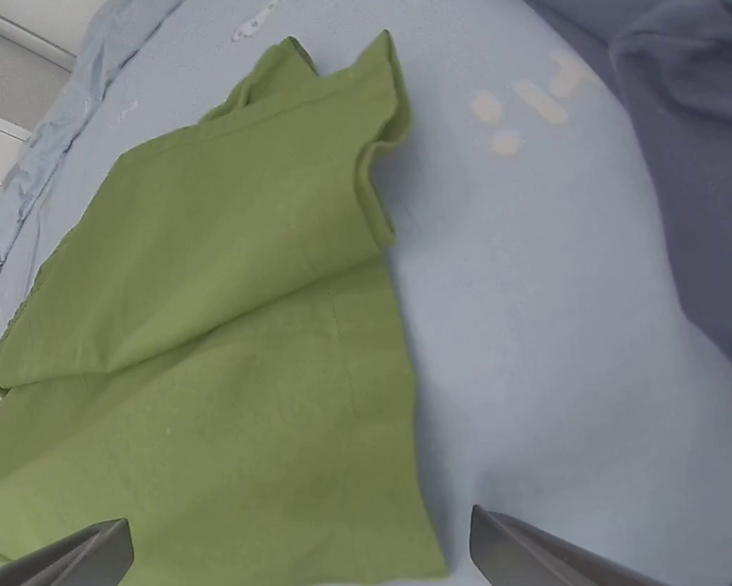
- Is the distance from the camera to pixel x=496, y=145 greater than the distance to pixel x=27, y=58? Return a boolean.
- False
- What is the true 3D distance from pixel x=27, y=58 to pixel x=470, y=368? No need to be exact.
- 77 in.
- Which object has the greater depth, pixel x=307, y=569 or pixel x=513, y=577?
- Pixel x=307, y=569.
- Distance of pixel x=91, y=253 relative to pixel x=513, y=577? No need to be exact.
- 11 in.
